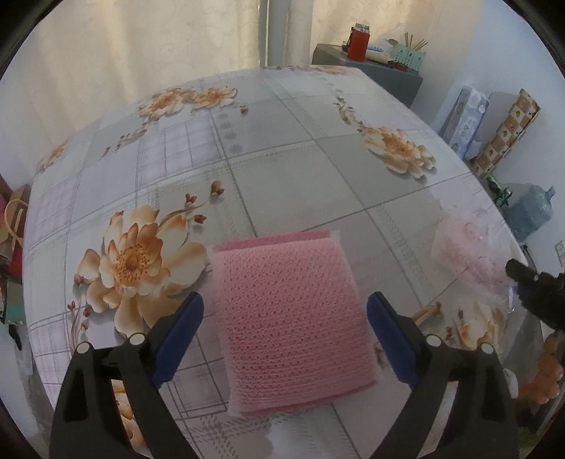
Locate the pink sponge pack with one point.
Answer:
[291,319]

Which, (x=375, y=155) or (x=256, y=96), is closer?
(x=375, y=155)

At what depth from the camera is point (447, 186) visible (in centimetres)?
20.8

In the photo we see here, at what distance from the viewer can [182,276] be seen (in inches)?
5.51

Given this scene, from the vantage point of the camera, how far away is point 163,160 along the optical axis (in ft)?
0.630

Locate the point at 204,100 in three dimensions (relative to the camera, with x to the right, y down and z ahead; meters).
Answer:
(-0.112, -0.196, 0.250)

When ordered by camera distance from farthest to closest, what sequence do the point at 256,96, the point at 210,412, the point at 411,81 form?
the point at 411,81 > the point at 256,96 > the point at 210,412

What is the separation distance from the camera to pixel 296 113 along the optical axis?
0.789 ft

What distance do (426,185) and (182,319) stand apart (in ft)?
0.846

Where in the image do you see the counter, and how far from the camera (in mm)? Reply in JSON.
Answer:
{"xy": [282, 148], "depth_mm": 206}

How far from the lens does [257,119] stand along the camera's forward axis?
0.229 m

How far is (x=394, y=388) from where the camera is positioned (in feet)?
0.361

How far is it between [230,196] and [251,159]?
0.047 m

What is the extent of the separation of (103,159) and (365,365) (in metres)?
0.336

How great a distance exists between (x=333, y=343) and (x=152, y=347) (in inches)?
3.30

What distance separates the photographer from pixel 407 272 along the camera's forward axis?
0.502 feet

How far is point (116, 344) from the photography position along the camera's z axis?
10.9cm

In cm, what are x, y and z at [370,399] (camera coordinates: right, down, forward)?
(5.9, 10.9, 10.7)
